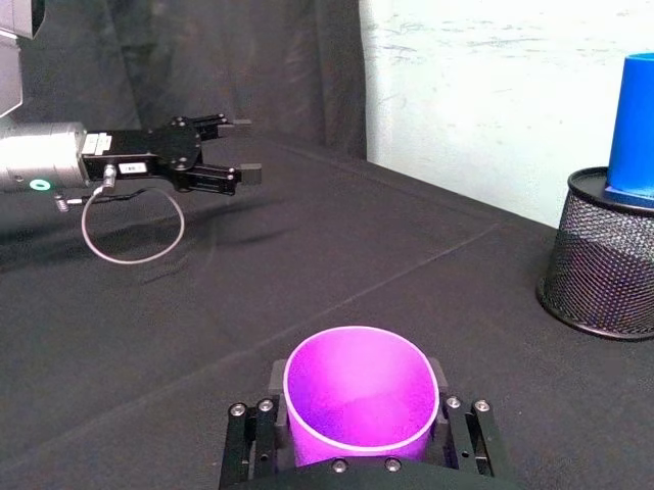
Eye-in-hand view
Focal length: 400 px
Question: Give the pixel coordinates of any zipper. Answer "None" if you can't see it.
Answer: None

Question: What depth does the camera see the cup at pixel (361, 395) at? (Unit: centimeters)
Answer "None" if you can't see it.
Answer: around 16.9 centimetres

